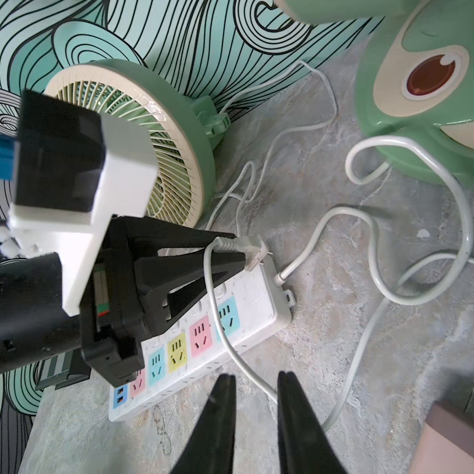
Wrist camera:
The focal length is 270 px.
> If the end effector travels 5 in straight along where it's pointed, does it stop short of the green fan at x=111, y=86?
yes
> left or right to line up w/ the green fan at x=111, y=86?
left
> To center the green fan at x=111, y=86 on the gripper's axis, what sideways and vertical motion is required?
6.2 in left and 3.7 in up
